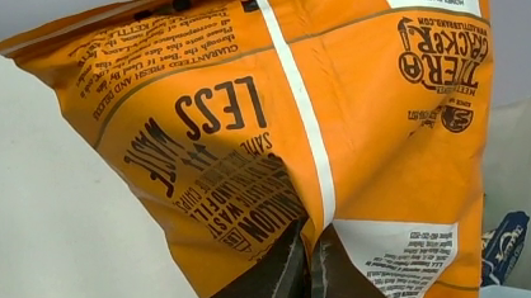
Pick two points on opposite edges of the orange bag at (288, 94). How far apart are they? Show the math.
Actual size ≈ 14.6 cm
Opposite edges: (43, 81), (488, 106)
Apparent size = √((488 - 43)² + (106 - 81)²) = 446 px
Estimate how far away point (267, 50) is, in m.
0.14
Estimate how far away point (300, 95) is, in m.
0.14
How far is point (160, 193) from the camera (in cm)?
15.6
